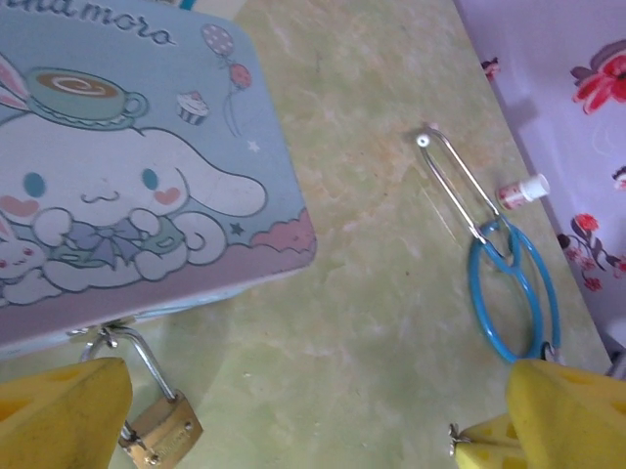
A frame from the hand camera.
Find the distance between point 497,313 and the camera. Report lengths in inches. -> 15.1 in
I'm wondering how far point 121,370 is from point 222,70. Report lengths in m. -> 0.137 m
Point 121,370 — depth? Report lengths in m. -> 0.091 m
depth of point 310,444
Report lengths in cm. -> 22.2 cm
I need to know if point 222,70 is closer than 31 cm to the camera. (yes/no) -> Yes
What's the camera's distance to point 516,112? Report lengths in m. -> 0.622 m
